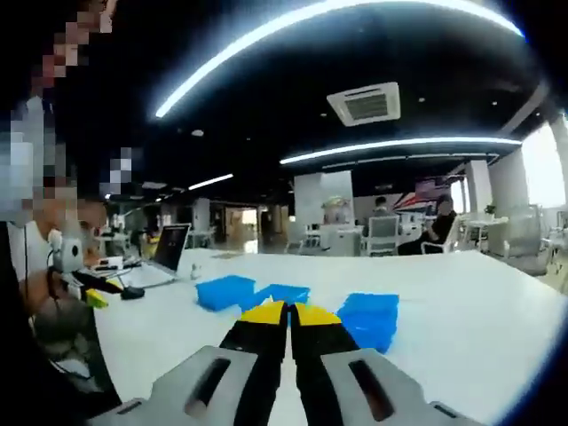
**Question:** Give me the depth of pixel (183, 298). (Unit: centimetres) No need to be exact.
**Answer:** 50 cm

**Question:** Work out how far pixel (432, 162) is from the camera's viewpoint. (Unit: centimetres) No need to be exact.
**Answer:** 356 cm

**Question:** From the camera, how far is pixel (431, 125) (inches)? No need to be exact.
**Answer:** 84 in

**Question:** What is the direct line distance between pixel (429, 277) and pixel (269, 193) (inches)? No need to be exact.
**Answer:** 157 in

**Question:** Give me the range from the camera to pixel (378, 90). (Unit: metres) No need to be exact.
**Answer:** 1.57 m

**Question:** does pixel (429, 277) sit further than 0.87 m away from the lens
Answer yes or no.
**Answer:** No

